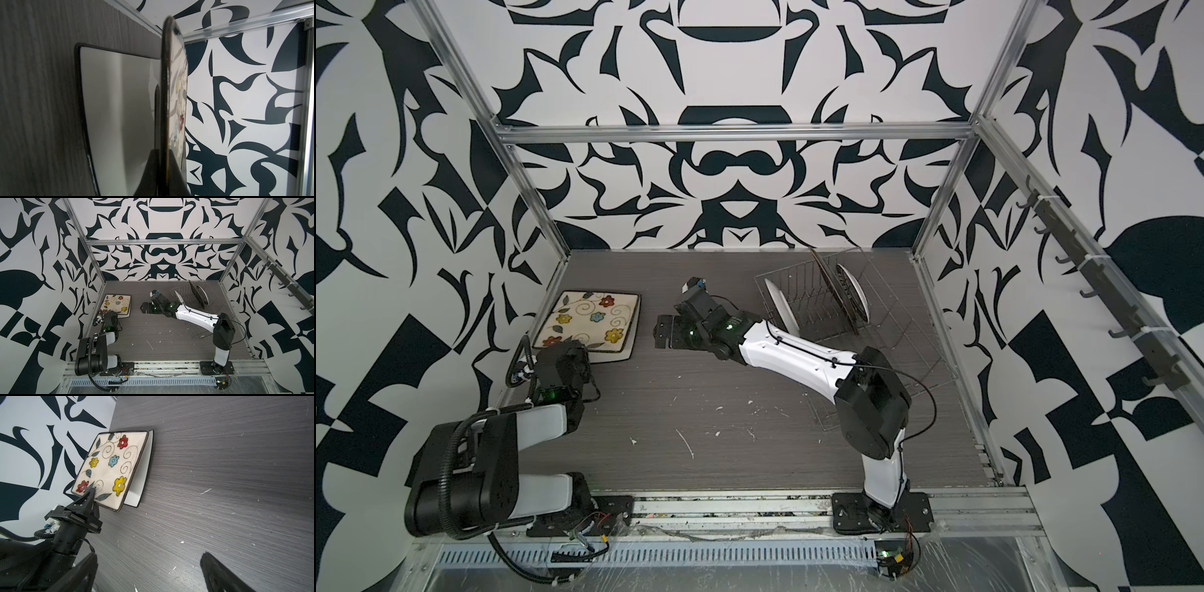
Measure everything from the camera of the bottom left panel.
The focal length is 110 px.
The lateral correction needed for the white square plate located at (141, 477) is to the left.
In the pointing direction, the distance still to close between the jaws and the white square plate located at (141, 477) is 24.8 centimeters.
